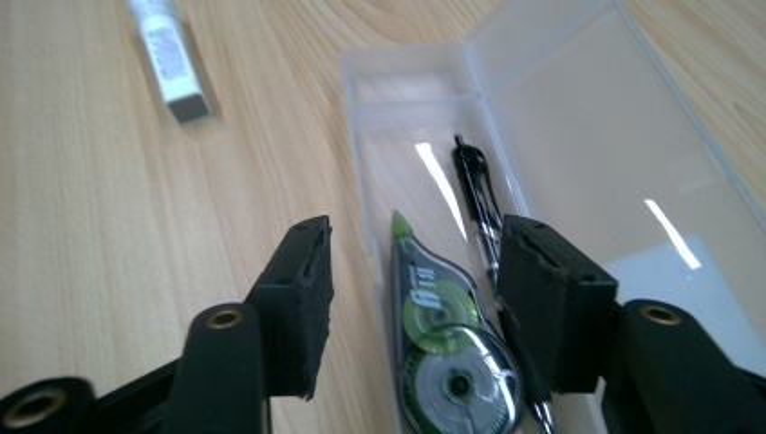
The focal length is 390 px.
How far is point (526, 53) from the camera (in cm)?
20.2
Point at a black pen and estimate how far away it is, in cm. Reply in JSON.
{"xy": [468, 160], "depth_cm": 20.1}
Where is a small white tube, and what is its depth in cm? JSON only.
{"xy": [163, 28], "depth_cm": 21.9}
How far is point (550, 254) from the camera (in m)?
0.080
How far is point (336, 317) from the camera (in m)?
0.174
